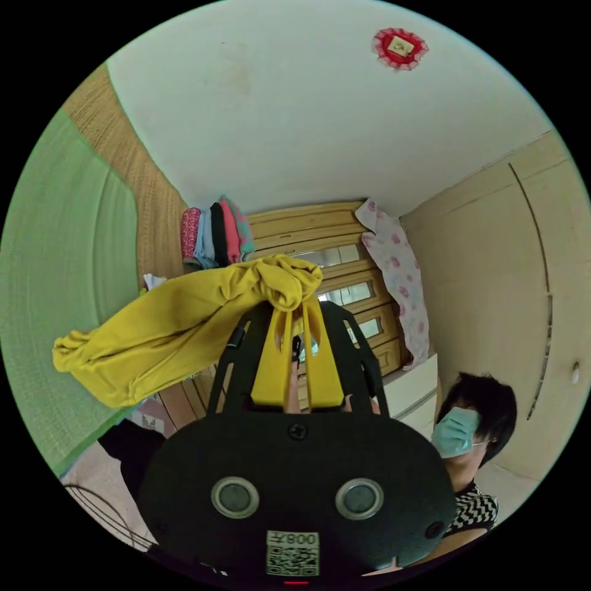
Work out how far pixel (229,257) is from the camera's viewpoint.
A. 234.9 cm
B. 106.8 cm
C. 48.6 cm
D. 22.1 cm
B. 106.8 cm
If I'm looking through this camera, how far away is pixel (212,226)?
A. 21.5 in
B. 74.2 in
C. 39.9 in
C. 39.9 in
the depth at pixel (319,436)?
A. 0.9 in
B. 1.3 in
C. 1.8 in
C. 1.8 in
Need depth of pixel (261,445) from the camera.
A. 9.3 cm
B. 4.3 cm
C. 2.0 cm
B. 4.3 cm
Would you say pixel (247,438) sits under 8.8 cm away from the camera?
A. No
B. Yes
B. Yes
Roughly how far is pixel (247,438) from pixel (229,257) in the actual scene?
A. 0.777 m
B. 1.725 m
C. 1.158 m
C. 1.158 m
